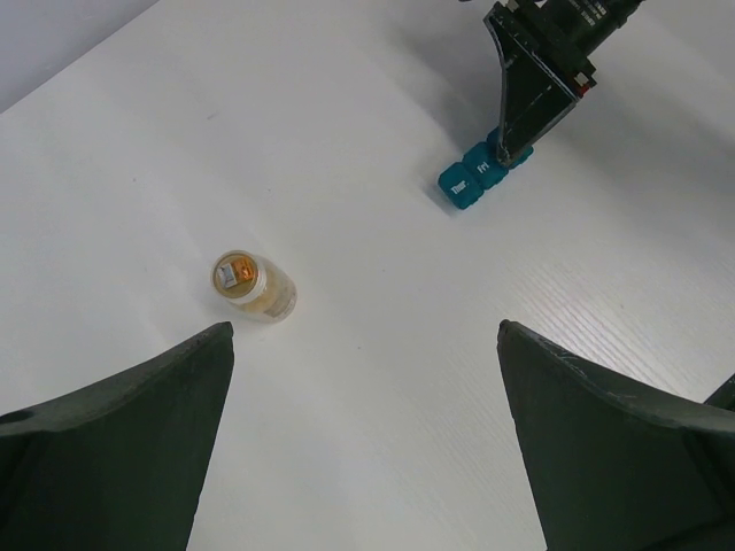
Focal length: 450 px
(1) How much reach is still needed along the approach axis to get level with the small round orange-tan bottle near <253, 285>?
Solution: approx. 13.1 cm
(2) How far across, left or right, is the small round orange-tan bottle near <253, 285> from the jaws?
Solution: left 8.7 cm
